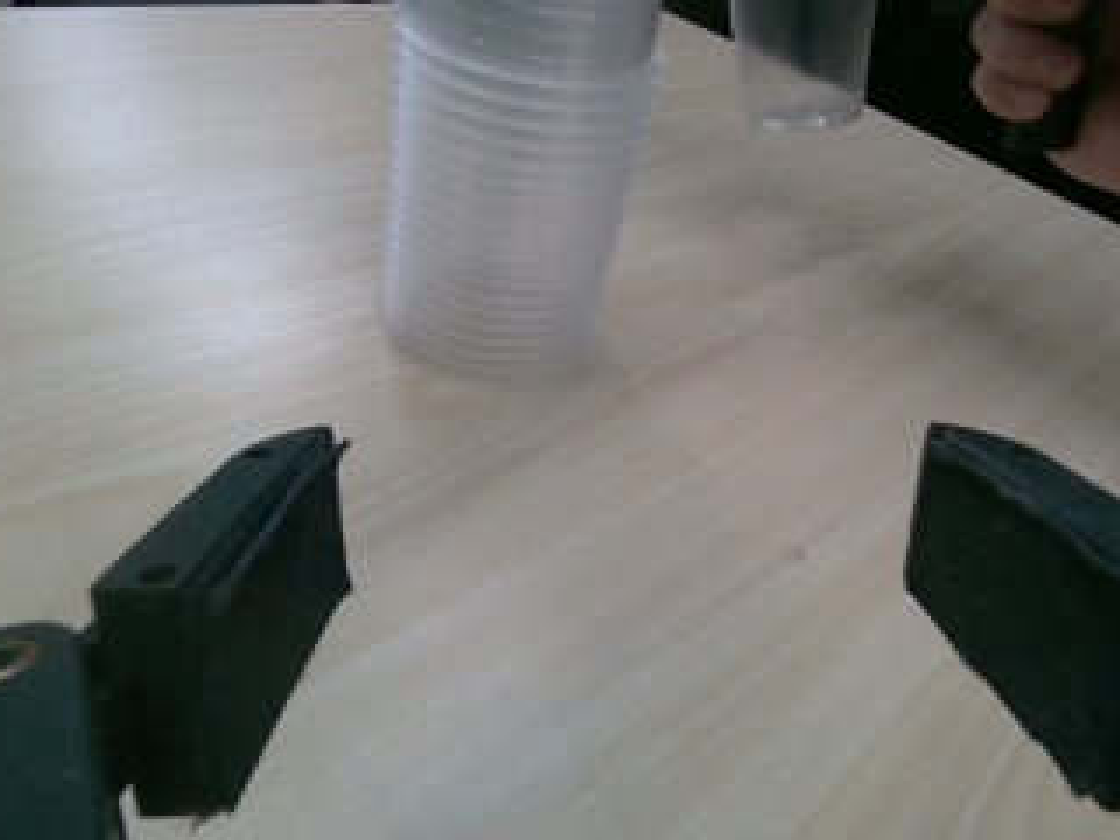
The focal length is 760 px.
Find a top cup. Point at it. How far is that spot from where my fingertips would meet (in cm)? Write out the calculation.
Where the fingertips would meet: at (618, 471), depth ≈ 11.4 cm
Top cup: at (551, 40), depth ≈ 17.3 cm
Ahead = object depth - fingertip depth = 17.3 - 11.4 = 5.9 cm
Right of the fingertips ≈ -1.0 cm
Down from the fingertips ≈ -9.4 cm
Total distance = √(ahead² + right² + down²) = √(5.9² + (-1.0)² + (-9.4)²) = 11.1 cm
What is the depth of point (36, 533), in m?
0.169
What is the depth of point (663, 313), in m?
0.283
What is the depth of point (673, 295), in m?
0.293
